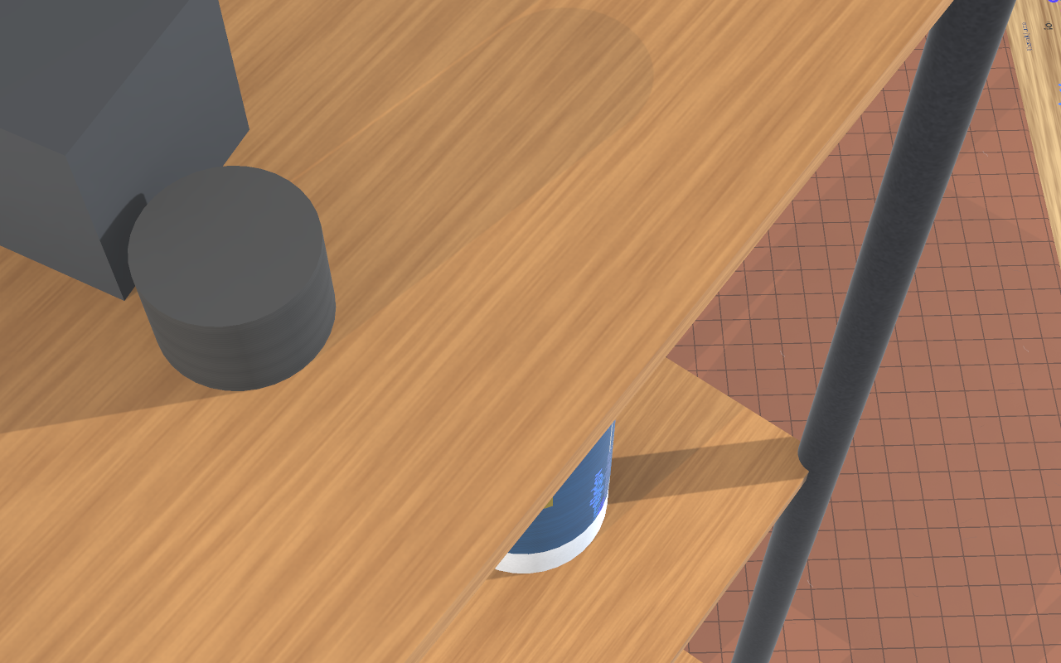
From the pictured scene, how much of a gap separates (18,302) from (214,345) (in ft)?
0.14

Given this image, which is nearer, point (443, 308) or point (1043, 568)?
point (443, 308)

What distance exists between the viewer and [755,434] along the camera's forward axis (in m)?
0.51

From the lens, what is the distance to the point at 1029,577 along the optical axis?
98.4 centimetres

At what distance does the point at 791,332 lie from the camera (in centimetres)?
107.2

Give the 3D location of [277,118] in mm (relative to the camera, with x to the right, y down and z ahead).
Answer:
(-45, -38, 290)

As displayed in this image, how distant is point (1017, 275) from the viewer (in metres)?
1.09

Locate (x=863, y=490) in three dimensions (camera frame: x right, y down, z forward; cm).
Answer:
(20.8, 9.9, 101.4)

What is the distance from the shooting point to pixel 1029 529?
1000 millimetres

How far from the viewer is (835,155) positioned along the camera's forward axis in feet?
3.76

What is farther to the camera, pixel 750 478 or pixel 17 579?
pixel 750 478

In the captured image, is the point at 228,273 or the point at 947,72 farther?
the point at 947,72

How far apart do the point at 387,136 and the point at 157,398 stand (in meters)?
0.06

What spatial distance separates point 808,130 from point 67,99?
12.7 cm

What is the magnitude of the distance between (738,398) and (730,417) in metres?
0.54

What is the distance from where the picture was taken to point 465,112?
0.953 feet

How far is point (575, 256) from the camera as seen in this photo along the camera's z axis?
0.901ft
